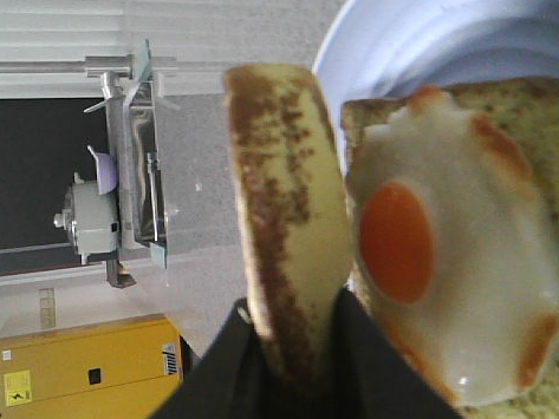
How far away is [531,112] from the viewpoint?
13.7cm

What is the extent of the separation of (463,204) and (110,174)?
1.61 metres

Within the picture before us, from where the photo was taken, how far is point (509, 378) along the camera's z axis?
0.14 metres

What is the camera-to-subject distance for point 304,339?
9.5 cm

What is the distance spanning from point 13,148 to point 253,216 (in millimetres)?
1875

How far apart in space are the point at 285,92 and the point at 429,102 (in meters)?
0.08

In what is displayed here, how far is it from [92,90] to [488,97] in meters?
1.77

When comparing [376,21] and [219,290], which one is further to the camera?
[219,290]

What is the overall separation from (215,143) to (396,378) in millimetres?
477

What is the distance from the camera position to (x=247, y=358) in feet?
0.29

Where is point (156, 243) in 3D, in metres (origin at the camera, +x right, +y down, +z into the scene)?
(-0.207, 0.057, 0.986)

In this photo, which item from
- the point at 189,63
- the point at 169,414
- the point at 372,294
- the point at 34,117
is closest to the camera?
the point at 169,414

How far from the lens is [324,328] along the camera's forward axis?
97 mm

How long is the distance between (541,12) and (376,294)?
10.0cm

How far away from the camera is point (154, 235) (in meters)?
1.02

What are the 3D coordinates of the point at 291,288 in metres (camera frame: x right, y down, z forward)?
(0.002, 0.013, 0.095)

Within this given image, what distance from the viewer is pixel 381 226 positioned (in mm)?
188

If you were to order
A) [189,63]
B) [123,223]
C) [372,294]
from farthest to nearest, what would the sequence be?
[123,223] → [189,63] → [372,294]

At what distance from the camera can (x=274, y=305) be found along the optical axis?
0.310 feet

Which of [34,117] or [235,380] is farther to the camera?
[34,117]

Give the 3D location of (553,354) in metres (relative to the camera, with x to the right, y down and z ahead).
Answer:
(0.062, 0.033, 0.134)

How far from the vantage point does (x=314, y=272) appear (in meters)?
0.10

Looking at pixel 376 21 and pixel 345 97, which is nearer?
pixel 376 21
